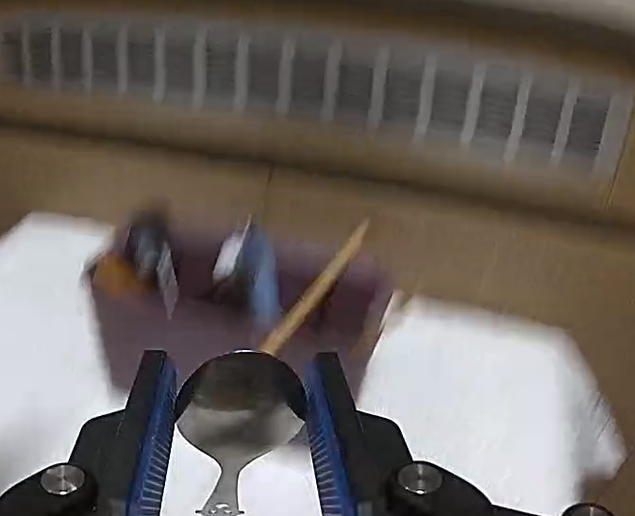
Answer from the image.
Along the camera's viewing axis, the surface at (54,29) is 46.3 cm out.
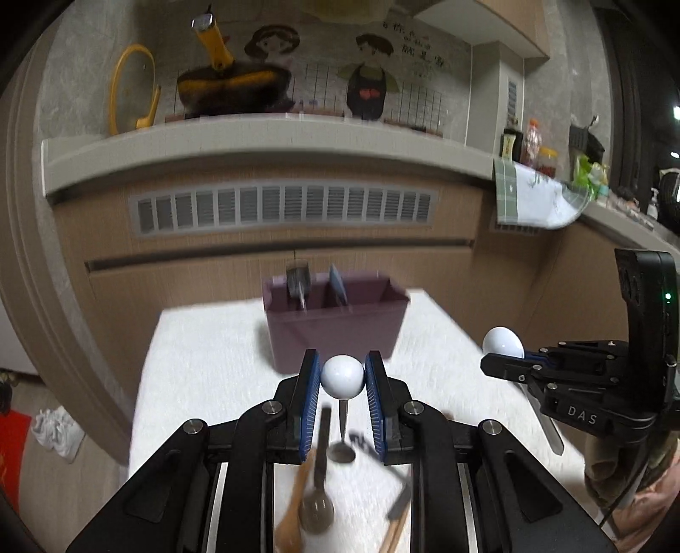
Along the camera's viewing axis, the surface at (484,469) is 4.9 cm out.
